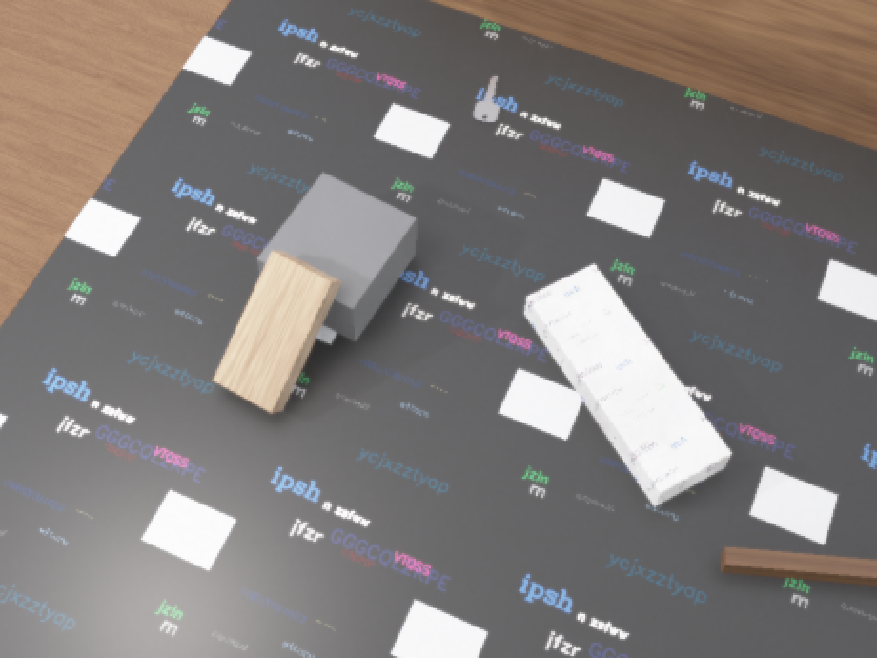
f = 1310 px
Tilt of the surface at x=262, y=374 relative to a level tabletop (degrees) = 34
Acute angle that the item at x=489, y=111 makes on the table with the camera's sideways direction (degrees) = 77
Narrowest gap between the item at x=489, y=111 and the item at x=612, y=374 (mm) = 158
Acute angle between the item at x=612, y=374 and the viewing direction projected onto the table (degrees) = 31
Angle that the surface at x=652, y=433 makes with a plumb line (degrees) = 90
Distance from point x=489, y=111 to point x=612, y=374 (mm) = 253
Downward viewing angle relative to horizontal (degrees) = 62
